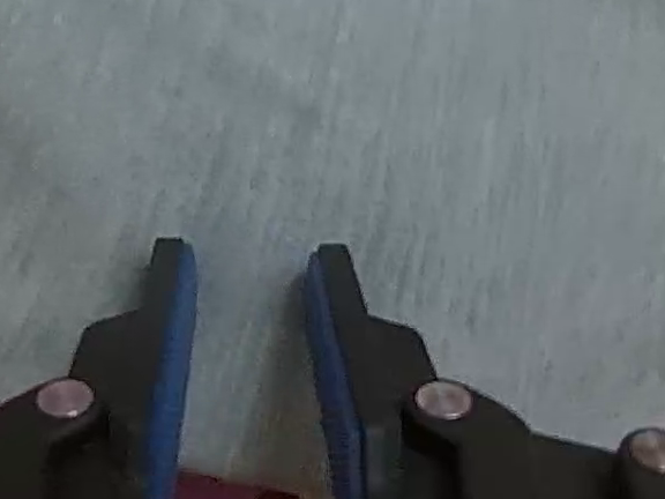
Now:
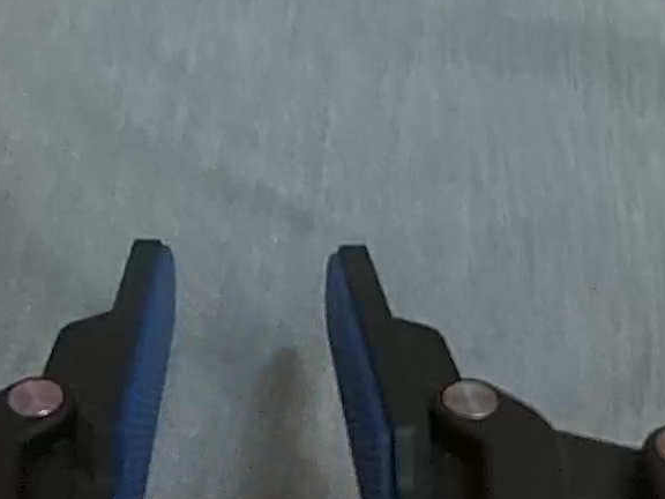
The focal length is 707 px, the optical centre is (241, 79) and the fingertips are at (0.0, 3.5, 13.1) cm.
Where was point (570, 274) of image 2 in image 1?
[601, 212]
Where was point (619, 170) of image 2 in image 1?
[661, 107]
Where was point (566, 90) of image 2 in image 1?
[610, 14]
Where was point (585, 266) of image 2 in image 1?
[619, 205]
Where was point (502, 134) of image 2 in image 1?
[538, 49]
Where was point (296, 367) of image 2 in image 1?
[282, 285]
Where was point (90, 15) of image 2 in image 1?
out of view
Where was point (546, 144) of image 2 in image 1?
[585, 67]
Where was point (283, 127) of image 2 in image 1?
[294, 12]
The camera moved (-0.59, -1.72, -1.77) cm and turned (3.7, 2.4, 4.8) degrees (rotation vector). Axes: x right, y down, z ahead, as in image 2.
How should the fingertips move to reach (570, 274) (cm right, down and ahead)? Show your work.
In image 1: (601, 212)
Lens distortion: too large to triangulate
Depth ≈ 16.0 cm
Right of the camera ≈ 8.3 cm
Down from the camera ≈ 4.9 cm
From the fingertips = (right, down, depth) - fingertips = (8.3, 4.9, 16.0) - (0.0, 3.5, 13.1) = (8.3, 1.4, 2.9) cm
Would closing now pinch that exact spot? no
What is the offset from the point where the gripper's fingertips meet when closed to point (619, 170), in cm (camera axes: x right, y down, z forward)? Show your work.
In image 1: (661, 107)
Lens distortion: too large to triangulate
Depth ≈ 17.8 cm
Right of the camera ≈ 10.7 cm
Down from the camera ≈ 2.6 cm
From the fingertips = (right, down, depth) - fingertips = (10.7, 2.6, 17.8) - (0.0, 3.5, 13.1) = (10.7, -0.9, 4.7) cm
Would closing now pinch that exact spot? no
